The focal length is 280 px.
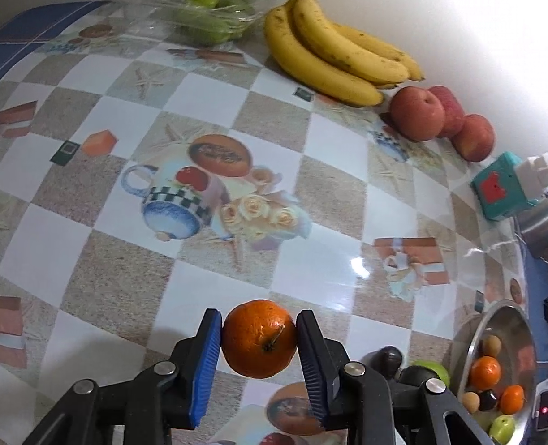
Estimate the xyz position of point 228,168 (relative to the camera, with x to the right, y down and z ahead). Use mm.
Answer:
(-35, -43, 213)

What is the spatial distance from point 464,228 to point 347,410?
12.36 inches

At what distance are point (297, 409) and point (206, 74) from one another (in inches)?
12.19

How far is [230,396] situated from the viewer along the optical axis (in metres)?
0.15

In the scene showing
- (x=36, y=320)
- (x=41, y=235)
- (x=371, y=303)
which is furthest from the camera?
(x=371, y=303)

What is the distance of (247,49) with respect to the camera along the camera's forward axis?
302mm

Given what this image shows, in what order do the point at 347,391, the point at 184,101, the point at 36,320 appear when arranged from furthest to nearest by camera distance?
the point at 184,101, the point at 36,320, the point at 347,391

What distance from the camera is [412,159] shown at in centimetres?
29.7

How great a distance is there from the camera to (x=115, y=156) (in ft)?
0.62

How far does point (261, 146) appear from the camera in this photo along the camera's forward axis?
0.23 m

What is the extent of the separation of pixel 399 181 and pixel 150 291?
255 mm

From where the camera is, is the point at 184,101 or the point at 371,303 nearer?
the point at 371,303

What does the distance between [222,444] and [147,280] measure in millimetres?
119

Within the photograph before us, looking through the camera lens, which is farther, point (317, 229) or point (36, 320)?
point (317, 229)

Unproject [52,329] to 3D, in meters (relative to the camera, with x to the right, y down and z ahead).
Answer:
(-0.143, 0.067, 0.125)

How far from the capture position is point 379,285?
21.2 cm

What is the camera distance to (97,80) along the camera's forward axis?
211 millimetres

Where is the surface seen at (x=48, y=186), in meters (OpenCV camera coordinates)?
(-0.175, -0.032, 0.161)

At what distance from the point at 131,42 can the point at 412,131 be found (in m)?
0.36

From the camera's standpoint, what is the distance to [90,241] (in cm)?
15.8

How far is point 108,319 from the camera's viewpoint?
0.467 ft

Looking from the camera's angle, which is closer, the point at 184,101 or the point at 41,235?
the point at 41,235

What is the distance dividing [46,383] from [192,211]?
6.38 inches
